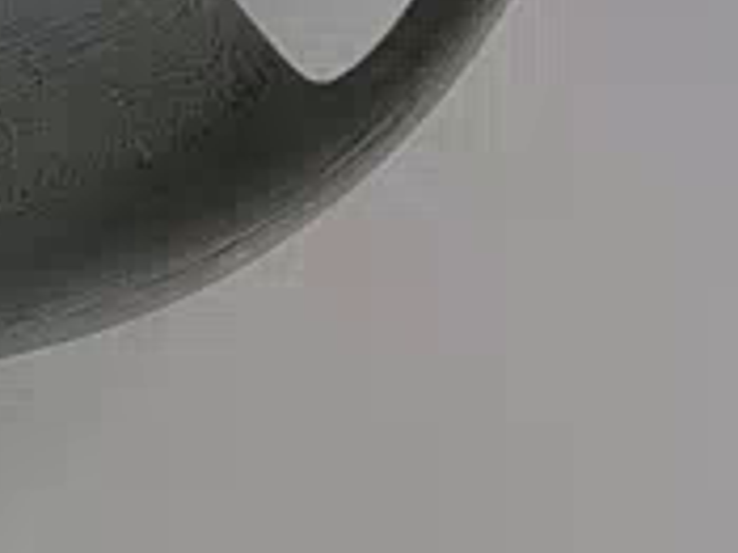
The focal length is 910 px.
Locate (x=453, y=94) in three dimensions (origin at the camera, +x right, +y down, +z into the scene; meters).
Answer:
(0.026, -0.058, 0.300)

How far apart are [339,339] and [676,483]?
129 mm

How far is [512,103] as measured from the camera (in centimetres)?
30.4

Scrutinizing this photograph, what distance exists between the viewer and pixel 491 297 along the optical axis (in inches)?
12.04

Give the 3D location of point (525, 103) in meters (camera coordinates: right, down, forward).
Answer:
(0.049, -0.055, 0.305)

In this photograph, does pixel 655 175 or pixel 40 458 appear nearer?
pixel 40 458

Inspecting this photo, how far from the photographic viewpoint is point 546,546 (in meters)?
0.315

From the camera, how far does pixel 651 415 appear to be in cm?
32.1

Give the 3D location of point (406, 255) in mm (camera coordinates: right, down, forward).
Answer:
(11, -6, 299)

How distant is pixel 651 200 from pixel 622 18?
60 millimetres

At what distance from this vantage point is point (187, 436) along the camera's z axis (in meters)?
0.285

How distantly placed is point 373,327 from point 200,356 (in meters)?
0.057

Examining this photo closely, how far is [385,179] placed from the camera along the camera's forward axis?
0.971 feet

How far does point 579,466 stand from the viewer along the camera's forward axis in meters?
0.316

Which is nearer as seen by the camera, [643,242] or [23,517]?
[23,517]

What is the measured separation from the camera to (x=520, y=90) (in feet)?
0.999

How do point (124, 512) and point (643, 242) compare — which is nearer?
point (124, 512)

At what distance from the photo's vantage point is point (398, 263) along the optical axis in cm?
29.8

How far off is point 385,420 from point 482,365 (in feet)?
0.121

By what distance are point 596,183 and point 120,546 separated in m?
0.195

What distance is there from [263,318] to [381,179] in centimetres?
5.8
